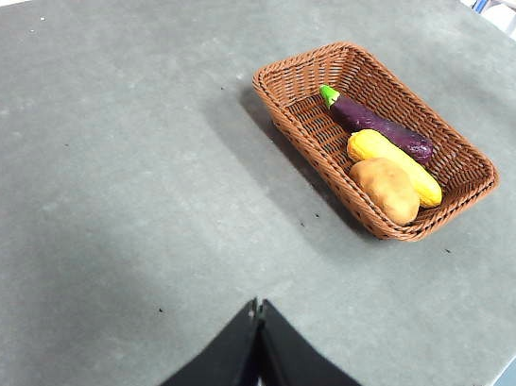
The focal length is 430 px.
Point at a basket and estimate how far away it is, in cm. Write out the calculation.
Position in the image: (287, 84)
Edge pixels: (291, 57), (452, 218)
Size in the image = √((452 − 291)² + (218 − 57)²) = 228 px
Actual size ≈ 29.3 cm
Distance = focal length × actual size ÷ size in the image = 430 × 29.3 ÷ 228 = 55.3 cm
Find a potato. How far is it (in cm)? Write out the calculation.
Position in the image: (382, 179)
Edge pixels: (362, 160), (416, 214)
Size in the image = √((416 − 362)² + (214 − 160)²) = 76 px
Actual size ≈ 8.8 cm
Distance = focal length × actual size ÷ size in the image = 430 × 8.8 ÷ 76 = 49.8 cm
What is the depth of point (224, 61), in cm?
64.8
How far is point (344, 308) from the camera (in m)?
0.458
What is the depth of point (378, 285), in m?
0.480
